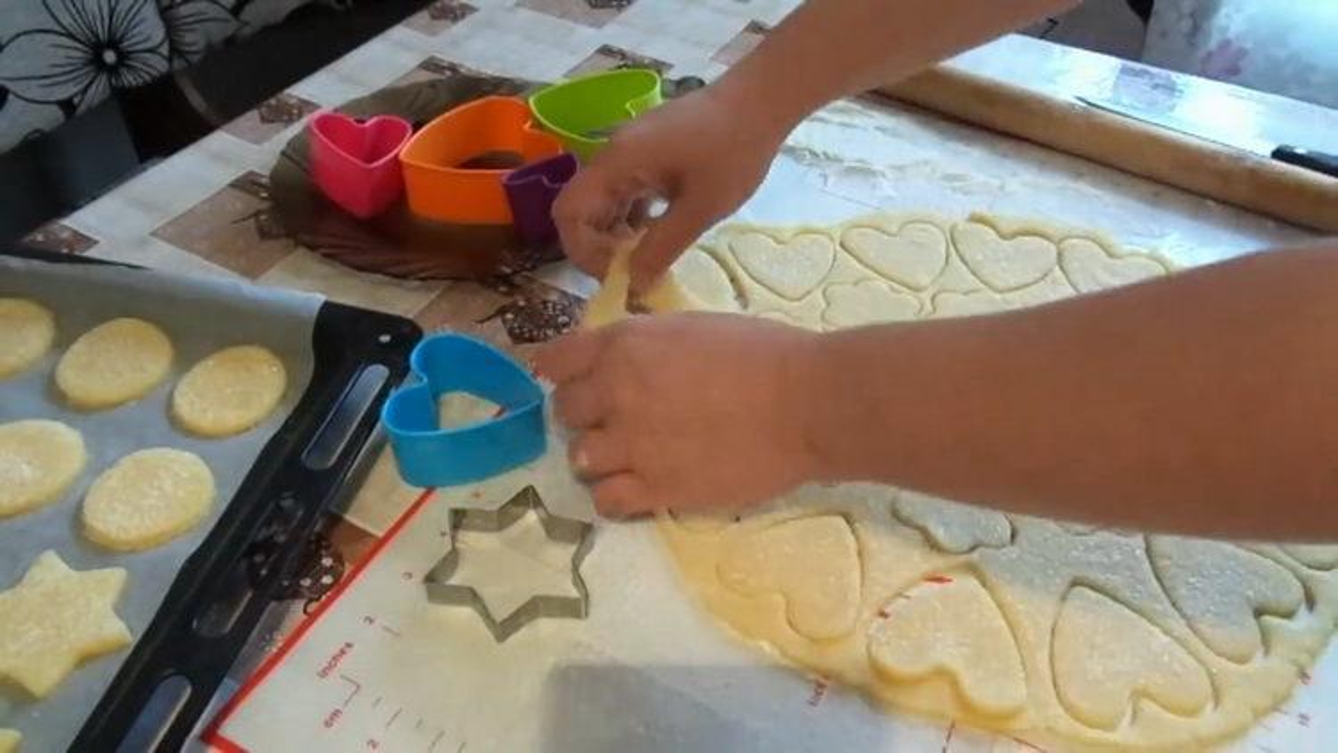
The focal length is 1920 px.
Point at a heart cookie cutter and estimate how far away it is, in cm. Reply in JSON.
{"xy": [464, 145], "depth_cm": 103.1}
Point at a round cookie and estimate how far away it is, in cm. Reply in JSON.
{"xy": [148, 500], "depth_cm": 82.8}
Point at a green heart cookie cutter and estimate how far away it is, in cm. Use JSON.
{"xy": [594, 106], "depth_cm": 104.5}
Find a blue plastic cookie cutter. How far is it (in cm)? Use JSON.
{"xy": [473, 439], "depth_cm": 84.6}
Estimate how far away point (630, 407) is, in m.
0.757
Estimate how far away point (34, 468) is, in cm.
85.2
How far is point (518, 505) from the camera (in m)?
0.842
